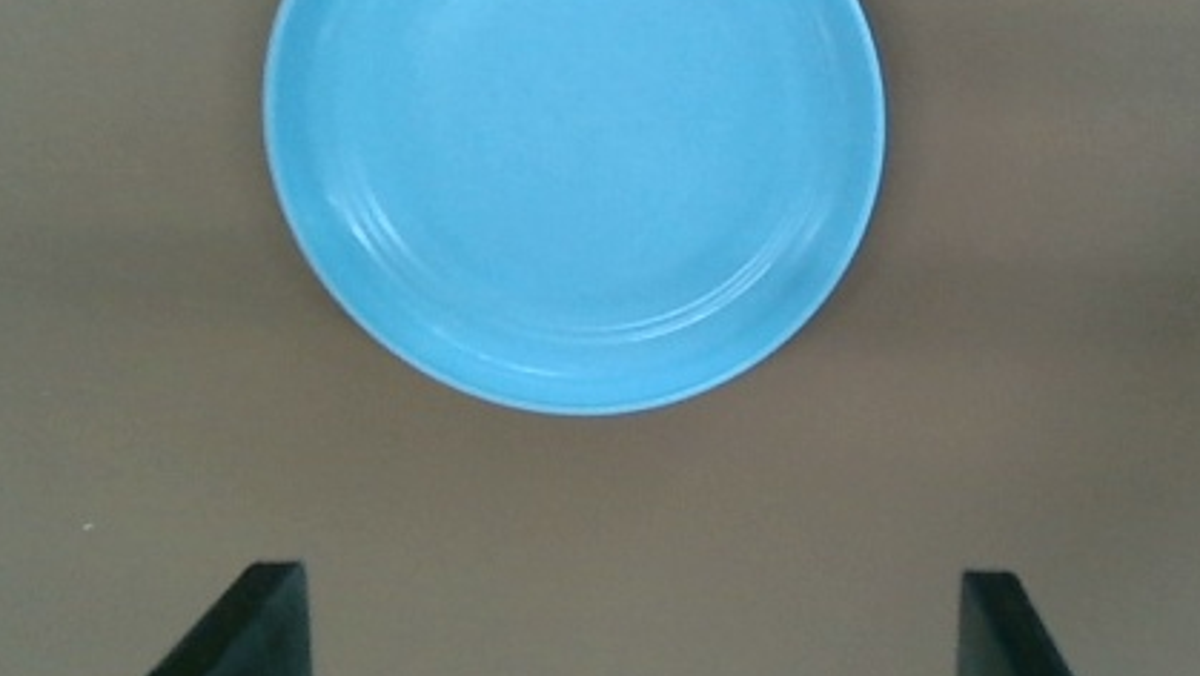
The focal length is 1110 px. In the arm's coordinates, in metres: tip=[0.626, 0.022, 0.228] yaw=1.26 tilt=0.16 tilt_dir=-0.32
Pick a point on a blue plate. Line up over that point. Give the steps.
Blue plate: pixel (574, 81)
Where the gripper would land: (679, 188)
Offset right in the image ~ -0.034 m
Offset up in the image ~ 0.037 m
Image right, in the arm's axes = (cos(yaw), sin(yaw)) = (cos(1.26), sin(1.26)) = (0.306, 0.952)
Image up, in the arm's axes = (-sin(yaw), cos(yaw)) = (-0.952, 0.306)
Move = offset right * image right + offset up * image up = -0.034 * (0.306, 0.952) + 0.037 * (-0.952, 0.306) = (-0.046, -0.021) m
Target = tip + move = (0.626, 0.022) + (-0.046, -0.021) = (0.580, 0.001) m
Length of the move = sqrt((-0.046)**2 + (-0.021)**2) = 0.051 m
Lined up already (within 0.02 m)? 0.051 >= 0.02, so no
